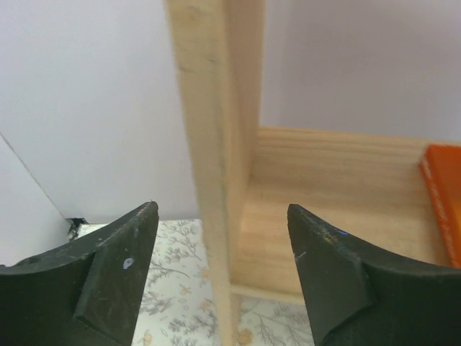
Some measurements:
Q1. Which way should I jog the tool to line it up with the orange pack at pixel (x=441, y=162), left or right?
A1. Right.

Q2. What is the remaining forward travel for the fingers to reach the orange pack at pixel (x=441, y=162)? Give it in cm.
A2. 8.9 cm.

